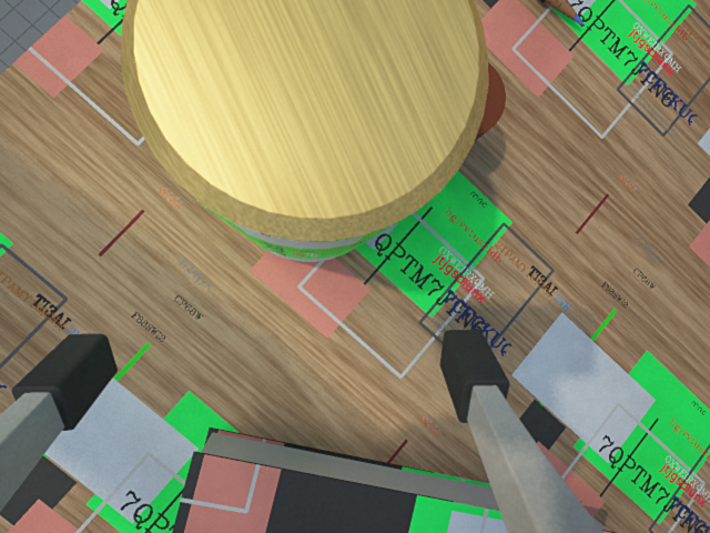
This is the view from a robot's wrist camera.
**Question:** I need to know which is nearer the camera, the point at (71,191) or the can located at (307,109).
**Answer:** the can located at (307,109)

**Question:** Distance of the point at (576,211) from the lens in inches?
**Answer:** about 8.0 in

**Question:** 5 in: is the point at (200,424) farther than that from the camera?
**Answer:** yep

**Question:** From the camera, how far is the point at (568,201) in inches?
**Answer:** about 8.0 in

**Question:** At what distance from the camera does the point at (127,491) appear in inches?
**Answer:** about 6.8 in

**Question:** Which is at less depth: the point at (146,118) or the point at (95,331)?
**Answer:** the point at (146,118)

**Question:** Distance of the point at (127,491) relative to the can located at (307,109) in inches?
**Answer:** about 7.2 in

